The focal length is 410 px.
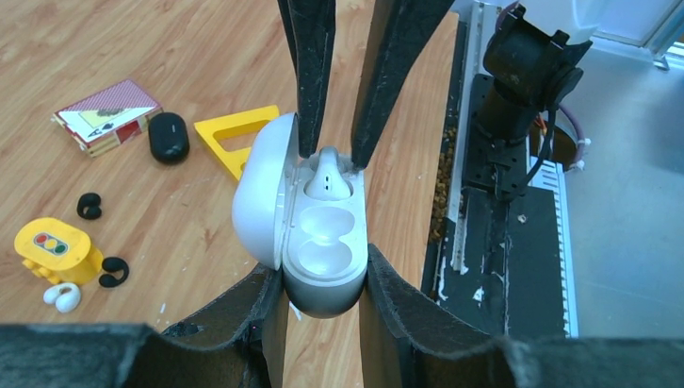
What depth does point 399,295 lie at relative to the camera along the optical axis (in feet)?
0.316

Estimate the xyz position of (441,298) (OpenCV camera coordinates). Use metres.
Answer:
(0.091, 0.096, 0.375)

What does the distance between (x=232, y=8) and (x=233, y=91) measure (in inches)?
7.32

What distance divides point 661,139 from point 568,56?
0.902 feet

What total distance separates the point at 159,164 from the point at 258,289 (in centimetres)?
37.1

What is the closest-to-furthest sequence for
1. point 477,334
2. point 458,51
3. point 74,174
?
point 477,334, point 74,174, point 458,51

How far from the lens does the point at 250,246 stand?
0.104m

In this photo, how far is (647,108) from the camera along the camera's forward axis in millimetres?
584

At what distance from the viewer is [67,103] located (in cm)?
45.6

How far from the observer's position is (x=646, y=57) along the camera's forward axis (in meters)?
0.663

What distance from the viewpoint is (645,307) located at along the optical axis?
393mm

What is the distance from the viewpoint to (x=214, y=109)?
478mm

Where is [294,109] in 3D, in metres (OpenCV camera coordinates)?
(-0.058, -0.102, 0.495)

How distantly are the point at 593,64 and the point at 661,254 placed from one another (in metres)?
0.333

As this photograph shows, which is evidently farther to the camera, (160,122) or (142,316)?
(160,122)

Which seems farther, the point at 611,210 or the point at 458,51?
the point at 458,51

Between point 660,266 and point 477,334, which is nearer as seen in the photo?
point 477,334

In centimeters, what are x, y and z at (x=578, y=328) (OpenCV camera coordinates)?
(21.4, 12.2, 37.1)

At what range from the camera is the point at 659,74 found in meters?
0.641

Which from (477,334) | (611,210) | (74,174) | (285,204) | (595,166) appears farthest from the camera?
(595,166)

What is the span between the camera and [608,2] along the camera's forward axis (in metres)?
0.357

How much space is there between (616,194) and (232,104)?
46.2cm

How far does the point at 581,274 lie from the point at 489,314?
11.3cm
